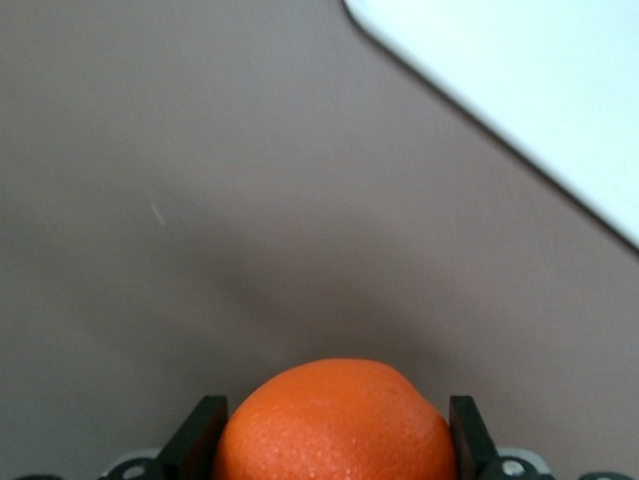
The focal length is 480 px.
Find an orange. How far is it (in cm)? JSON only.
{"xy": [334, 443], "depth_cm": 12.4}
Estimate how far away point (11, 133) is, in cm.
22.1
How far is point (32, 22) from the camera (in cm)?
21.4
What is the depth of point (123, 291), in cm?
23.5
